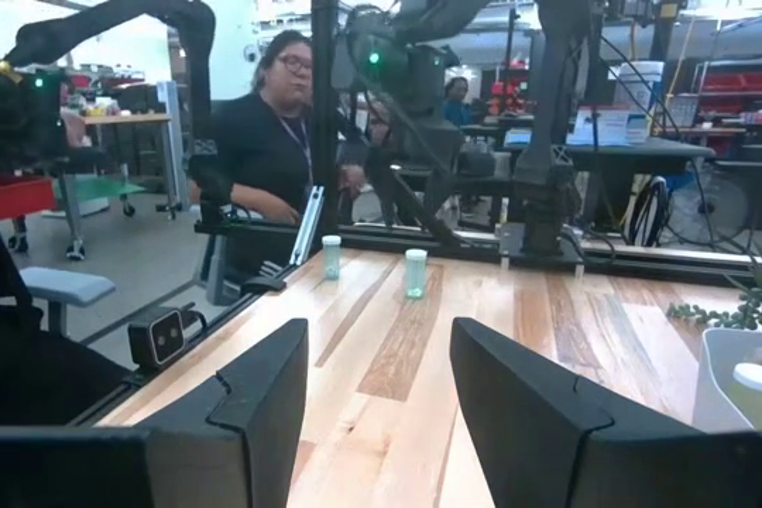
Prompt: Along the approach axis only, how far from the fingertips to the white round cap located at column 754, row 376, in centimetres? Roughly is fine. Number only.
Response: 17

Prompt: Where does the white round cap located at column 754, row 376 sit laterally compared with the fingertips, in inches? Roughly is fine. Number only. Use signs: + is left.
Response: -11

